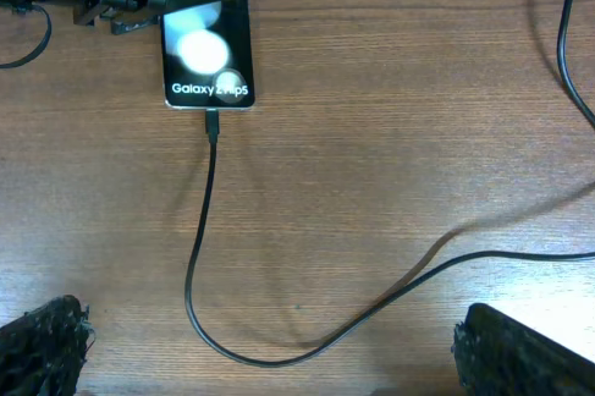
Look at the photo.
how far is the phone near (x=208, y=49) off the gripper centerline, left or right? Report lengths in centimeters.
Left: 5.7 cm

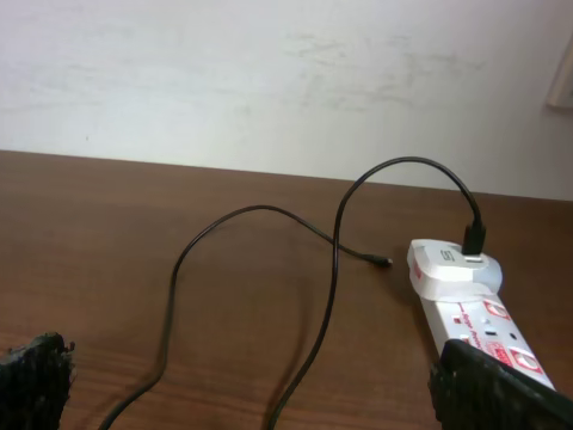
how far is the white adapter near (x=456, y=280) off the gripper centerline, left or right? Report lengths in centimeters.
Right: 17.0 cm

